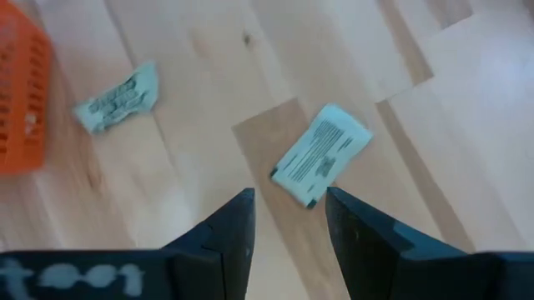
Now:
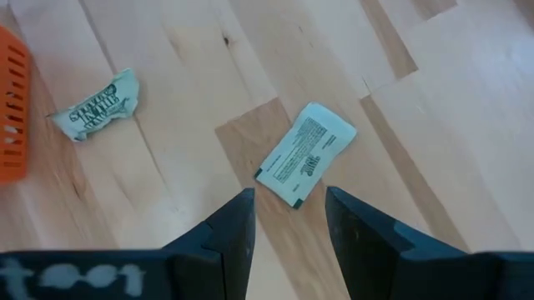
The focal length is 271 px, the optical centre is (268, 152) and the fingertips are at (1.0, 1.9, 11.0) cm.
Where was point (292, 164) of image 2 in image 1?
[308, 165]
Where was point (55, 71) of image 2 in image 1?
[75, 62]
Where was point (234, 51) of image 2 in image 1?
[254, 51]
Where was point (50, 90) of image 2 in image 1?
[70, 81]
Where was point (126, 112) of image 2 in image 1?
[144, 106]
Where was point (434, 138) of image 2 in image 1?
[447, 144]
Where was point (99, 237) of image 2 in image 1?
[111, 229]
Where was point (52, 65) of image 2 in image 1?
[72, 56]
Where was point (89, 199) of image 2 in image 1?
[103, 191]
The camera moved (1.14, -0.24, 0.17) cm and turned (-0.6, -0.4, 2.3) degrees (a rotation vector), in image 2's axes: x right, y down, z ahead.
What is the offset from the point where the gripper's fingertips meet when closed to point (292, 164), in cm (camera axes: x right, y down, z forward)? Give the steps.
Same point in image 1: (308, 165)
Lens distortion: small
With the camera's turn undone = (308, 165) rotated by (0.6, 0.4, -2.3) degrees = (310, 161)
Parallax in x = 310 - 292 = 18 px
Pixels from centre = 310 - 268 = 42 px
Depth = (focal length * move right - pixels from centre * move ahead) / parallax = (271 * 1.14 - 42 * 0.17) / 18 = (308.94 - 7.14) / 18 = 301.8 / 18 = 16.8 cm
Right of the camera = (x - centre x) * depth / focal length = (292 - 268) * 16.8 / 271 = 1.5 cm
Down from the camera = (y - centre y) * depth / focal length = (164 - 152) * 16.8 / 271 = 0.7 cm
Offset = (right, down, depth) - fingertips = (1.5, 0.7, 16.8) - (1.0, 1.9, 11.0) = (0.5, -1.2, 5.8) cm
Between the fingers? no
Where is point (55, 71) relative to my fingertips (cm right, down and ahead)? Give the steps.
Same point in image 1: (75, 62)
Lens distortion: small
With the camera's turn undone = (75, 62) rotated by (0.6, 0.4, -2.3) degrees = (74, 67)
Parallax in x = 74 - 55 = 19 px
Pixels from centre = 74 - 268 = -194 px
Depth = (focal length * move right - pixels from centre * move ahead) / parallax = (271 * 1.14 - (-194) * 0.17) / 19 = (308.94 - (-32.98)) / 19 = 341.92 / 19 = 18.0 cm
Right of the camera ≈ -14.4 cm
Down from the camera ≈ -5.5 cm
Offset = (right, down, depth) - fingertips = (-14.4, -5.5, 18.0) - (1.0, 1.9, 11.0) = (-15.4, -7.4, 7.0) cm
Between the fingers? no
